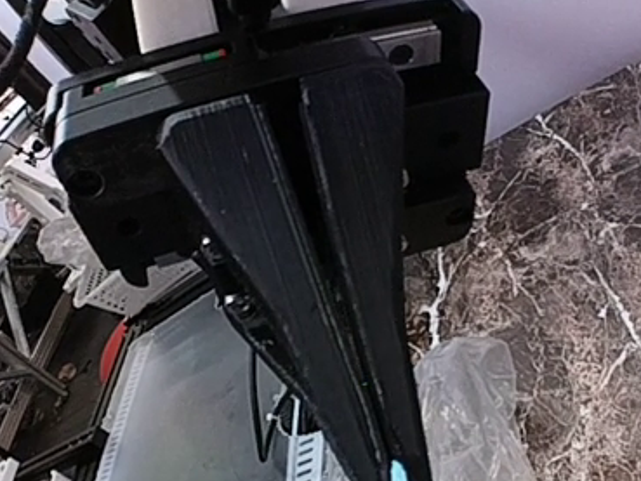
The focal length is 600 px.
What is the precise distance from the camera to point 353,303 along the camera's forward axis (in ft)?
0.316

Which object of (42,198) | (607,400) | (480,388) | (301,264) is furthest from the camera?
(42,198)

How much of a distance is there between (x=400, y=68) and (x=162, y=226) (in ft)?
0.223

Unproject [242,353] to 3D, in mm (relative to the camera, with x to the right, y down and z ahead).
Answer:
(-94, 133, 697)

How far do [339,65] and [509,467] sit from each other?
1.112 ft

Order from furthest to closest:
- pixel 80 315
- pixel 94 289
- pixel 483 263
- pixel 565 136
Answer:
pixel 80 315, pixel 94 289, pixel 565 136, pixel 483 263

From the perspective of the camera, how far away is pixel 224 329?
0.769 metres

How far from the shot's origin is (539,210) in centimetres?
52.5

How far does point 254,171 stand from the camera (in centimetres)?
10.4

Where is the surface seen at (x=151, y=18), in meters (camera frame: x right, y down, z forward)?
(-0.038, -0.049, 0.123)

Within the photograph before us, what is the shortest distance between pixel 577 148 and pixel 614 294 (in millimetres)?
199

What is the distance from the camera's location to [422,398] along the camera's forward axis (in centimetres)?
46.1

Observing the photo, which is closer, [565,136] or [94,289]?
[565,136]

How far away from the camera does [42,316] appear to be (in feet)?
12.114

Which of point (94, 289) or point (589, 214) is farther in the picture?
point (94, 289)

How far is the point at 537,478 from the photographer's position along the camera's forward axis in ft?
1.136

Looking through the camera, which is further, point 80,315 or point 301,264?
point 80,315

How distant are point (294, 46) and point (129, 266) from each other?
0.069 m

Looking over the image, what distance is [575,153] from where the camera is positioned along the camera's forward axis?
0.546 meters

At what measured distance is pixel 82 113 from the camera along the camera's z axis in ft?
0.375

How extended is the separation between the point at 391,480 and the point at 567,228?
1.468ft

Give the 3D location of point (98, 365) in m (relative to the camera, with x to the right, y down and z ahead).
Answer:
(-1.275, 0.691, 3.186)

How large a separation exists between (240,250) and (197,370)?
2.230 ft
